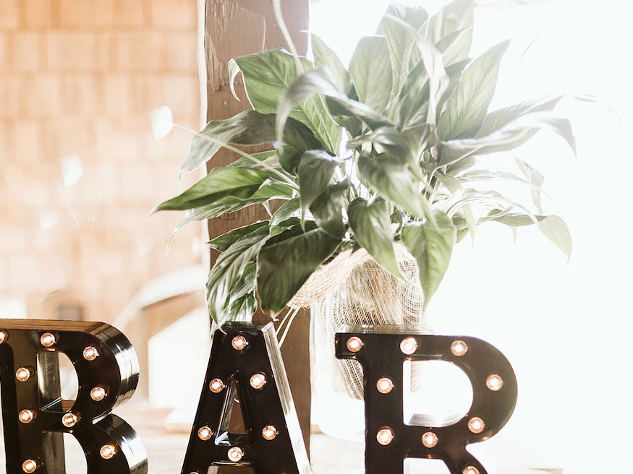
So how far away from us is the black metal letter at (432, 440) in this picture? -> In this image, the depth of the black metal letter at (432, 440) is roughly 0.769 m.
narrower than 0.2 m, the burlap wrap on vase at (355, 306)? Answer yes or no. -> yes
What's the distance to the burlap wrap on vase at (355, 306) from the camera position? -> The camera is separated from the burlap wrap on vase at (355, 306) by 0.829 m.
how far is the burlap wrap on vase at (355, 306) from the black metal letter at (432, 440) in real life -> The segment joining the black metal letter at (432, 440) and the burlap wrap on vase at (355, 306) has a length of 0.170 m.
